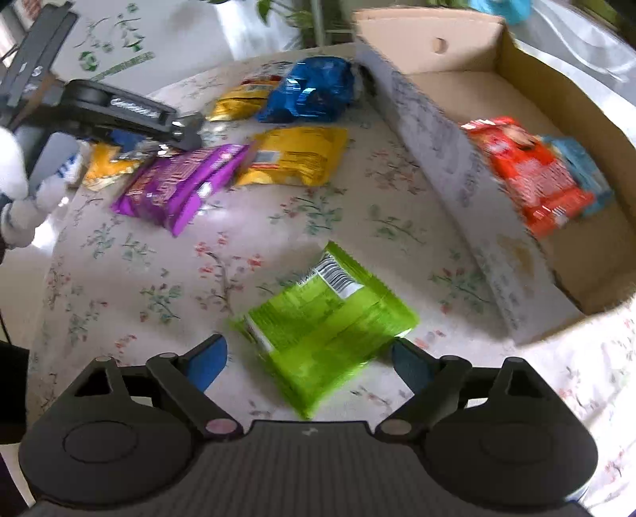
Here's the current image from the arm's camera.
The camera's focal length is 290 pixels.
Question: farther from camera: the spot at pixel 90,219 or the spot at pixel 364,350?
A. the spot at pixel 90,219
B. the spot at pixel 364,350
Answer: A

Question: farther from camera: the spot at pixel 488,279 or the spot at pixel 439,96?
A. the spot at pixel 439,96
B. the spot at pixel 488,279
Answer: A

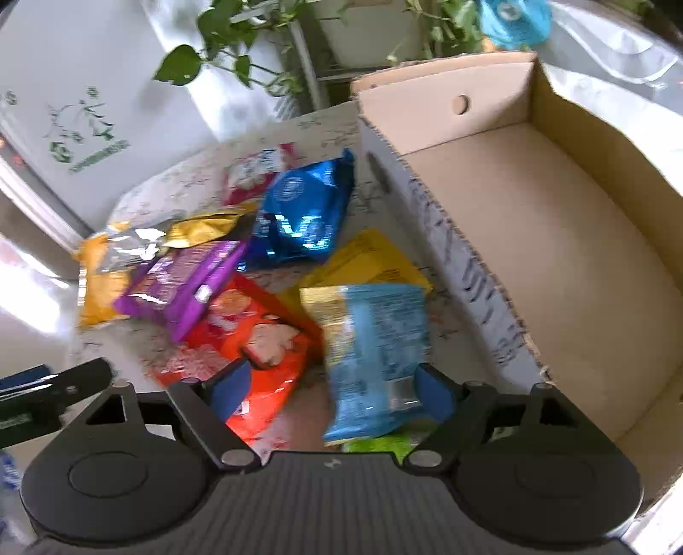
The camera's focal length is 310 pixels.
Question: farther from camera: the spot at pixel 206,46 or the spot at pixel 275,322?
A. the spot at pixel 206,46
B. the spot at pixel 275,322
Answer: A

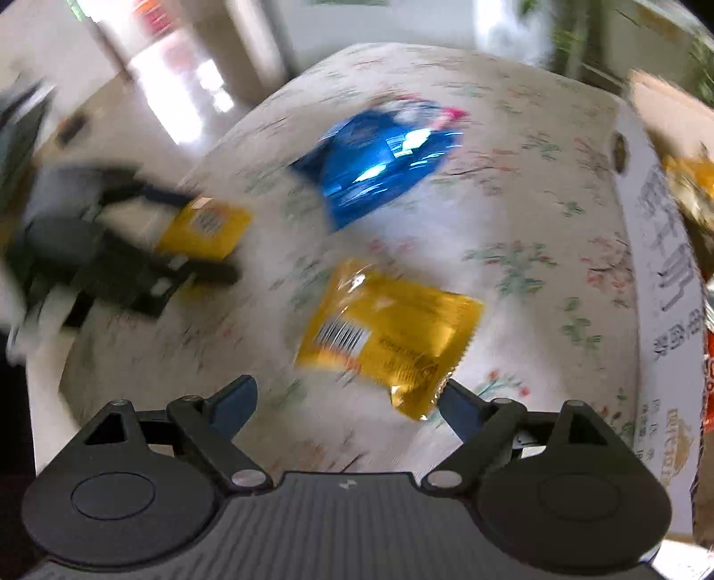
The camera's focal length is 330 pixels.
Question: farther from camera: the spot at pixel 325,218 or the spot at pixel 280,86?
A. the spot at pixel 280,86
B. the spot at pixel 325,218
Answer: A

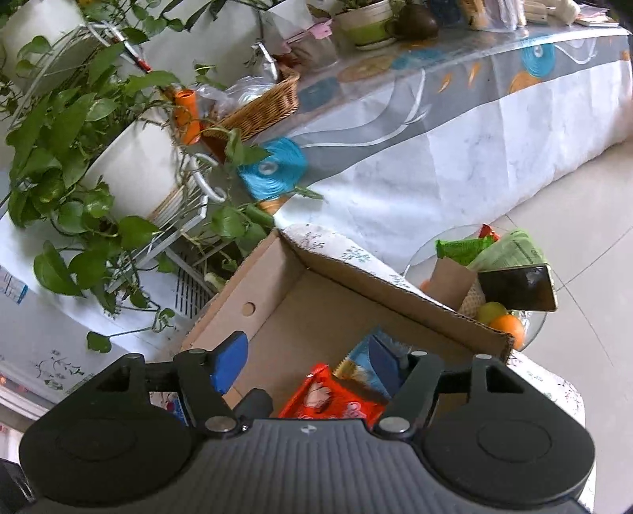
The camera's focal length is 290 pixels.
Question: farther from camera: the spot at pixel 189,214 or the spot at pixel 539,165?
A. the spot at pixel 539,165
B. the spot at pixel 189,214
Answer: A

